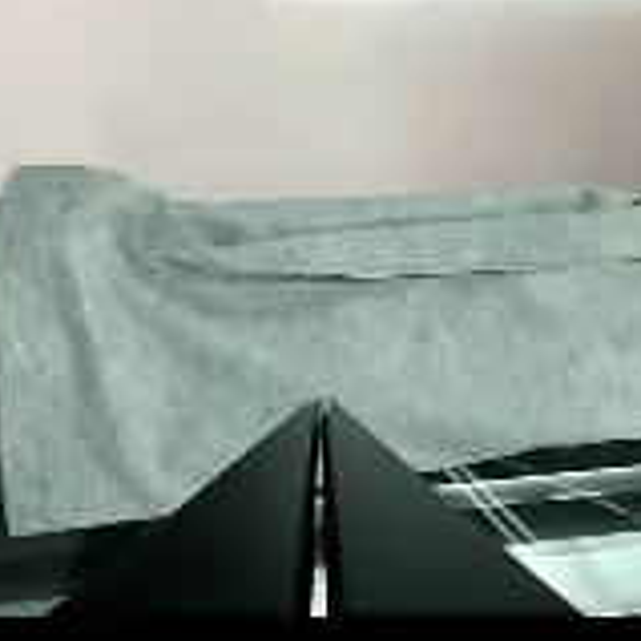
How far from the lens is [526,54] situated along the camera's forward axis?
0.384 metres

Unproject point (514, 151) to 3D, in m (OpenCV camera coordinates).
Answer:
(0.078, -0.069, 0.392)

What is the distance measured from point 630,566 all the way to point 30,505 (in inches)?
10.41

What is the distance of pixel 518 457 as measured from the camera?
1.399ft

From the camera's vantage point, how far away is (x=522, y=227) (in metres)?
0.397

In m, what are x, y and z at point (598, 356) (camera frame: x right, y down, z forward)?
(0.118, 0.015, 0.414)

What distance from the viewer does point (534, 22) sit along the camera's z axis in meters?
0.381

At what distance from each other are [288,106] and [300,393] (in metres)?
0.113

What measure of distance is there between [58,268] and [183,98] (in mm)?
80

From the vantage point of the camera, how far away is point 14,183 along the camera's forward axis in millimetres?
366

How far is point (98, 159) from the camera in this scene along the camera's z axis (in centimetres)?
36.9

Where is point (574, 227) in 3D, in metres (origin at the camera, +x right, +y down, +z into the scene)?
(0.105, -0.038, 0.400)

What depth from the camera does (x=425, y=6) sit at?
1.227 ft

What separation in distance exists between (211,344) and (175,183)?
65mm

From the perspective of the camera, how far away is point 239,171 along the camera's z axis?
37.7 centimetres

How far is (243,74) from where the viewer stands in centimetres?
37.0

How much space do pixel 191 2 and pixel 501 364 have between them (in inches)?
7.54

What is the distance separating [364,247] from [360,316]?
28 millimetres
